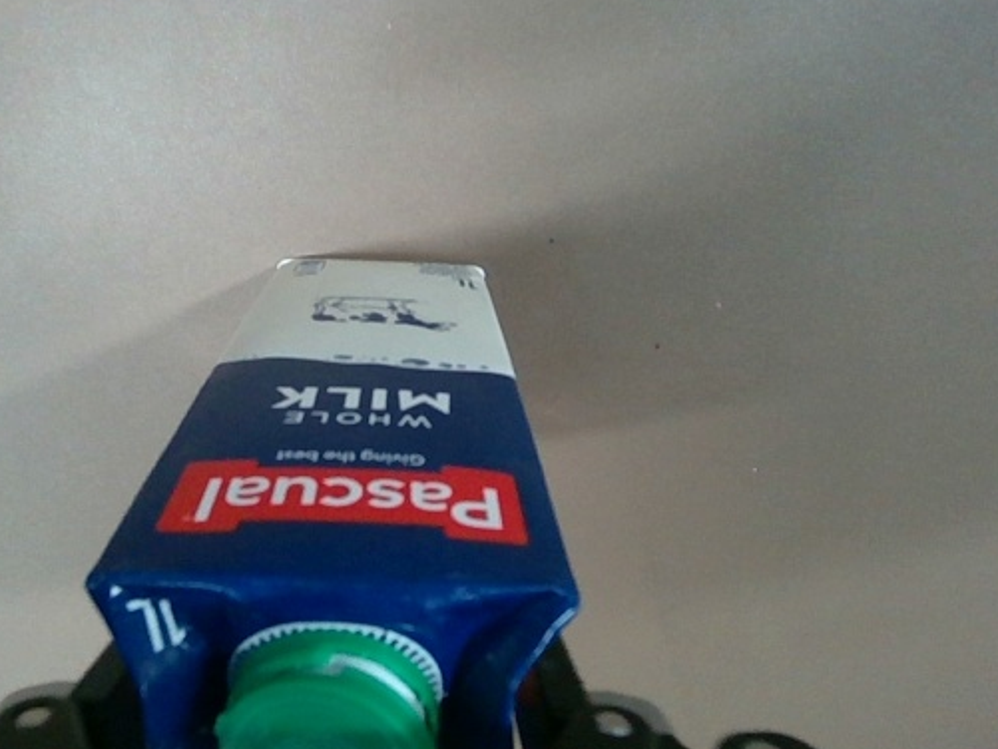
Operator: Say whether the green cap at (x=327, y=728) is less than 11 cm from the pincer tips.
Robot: yes
